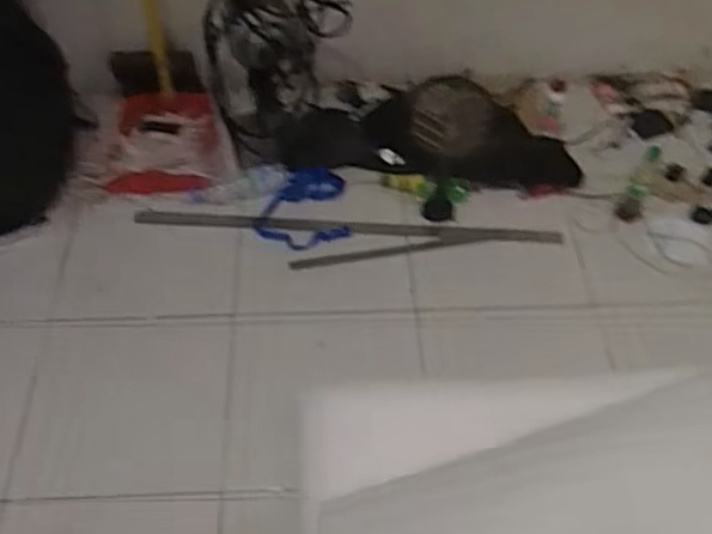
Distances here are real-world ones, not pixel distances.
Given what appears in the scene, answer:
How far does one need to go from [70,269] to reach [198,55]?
0.597m

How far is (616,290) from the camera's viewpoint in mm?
1673

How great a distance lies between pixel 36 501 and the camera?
1352mm

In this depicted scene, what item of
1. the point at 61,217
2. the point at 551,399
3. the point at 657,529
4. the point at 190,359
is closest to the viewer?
the point at 657,529

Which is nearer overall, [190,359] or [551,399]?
[551,399]

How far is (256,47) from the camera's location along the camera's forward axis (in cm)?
156.8

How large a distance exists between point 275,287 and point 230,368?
211mm

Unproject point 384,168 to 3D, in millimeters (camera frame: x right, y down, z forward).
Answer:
(73, -251, 1894)

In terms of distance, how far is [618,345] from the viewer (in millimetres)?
1584

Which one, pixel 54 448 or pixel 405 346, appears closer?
pixel 54 448

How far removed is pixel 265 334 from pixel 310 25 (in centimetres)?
65.3

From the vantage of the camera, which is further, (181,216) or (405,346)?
(181,216)

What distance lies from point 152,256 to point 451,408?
764mm

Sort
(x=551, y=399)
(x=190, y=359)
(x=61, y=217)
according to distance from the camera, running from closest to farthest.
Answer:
(x=551, y=399) → (x=190, y=359) → (x=61, y=217)

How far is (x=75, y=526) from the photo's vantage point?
1.334 meters

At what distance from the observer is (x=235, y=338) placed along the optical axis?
1.594 m

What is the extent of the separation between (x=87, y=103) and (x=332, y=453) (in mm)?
1177

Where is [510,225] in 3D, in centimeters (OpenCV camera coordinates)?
(37.0, -9.9, 178.6)

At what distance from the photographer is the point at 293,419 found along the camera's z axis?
146.5 centimetres

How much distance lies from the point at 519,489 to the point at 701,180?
3.998 ft

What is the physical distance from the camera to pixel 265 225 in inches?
69.31

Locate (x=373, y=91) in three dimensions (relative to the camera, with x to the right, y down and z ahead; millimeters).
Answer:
(50, -489, 2078)

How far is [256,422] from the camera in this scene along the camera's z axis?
1.471 meters
